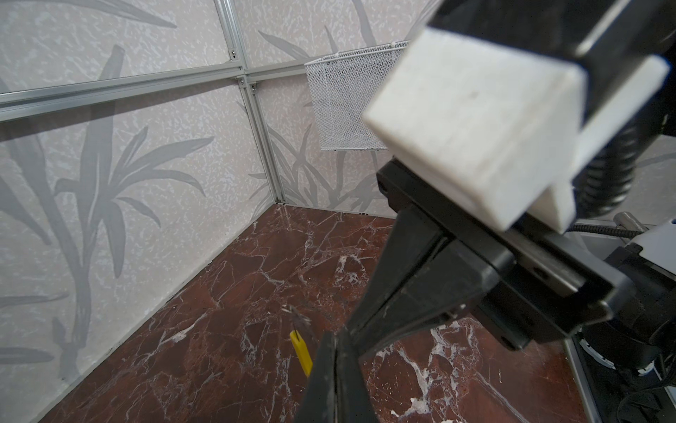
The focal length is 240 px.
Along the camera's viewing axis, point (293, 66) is 61.1 centimeters out.
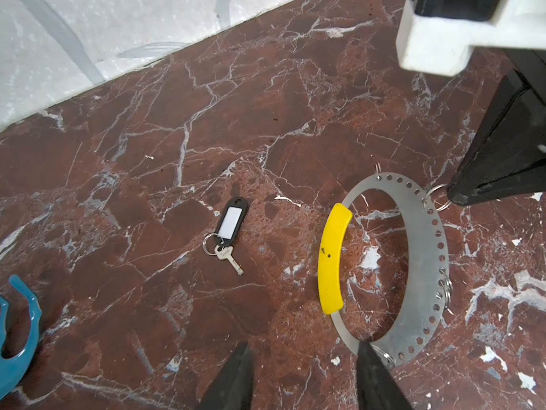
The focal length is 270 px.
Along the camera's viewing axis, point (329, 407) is 18.1 centimeters out.
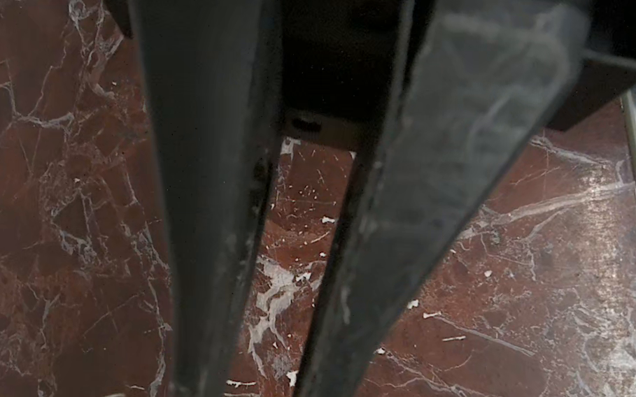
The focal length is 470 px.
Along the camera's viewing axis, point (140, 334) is 39.4 centimeters out.
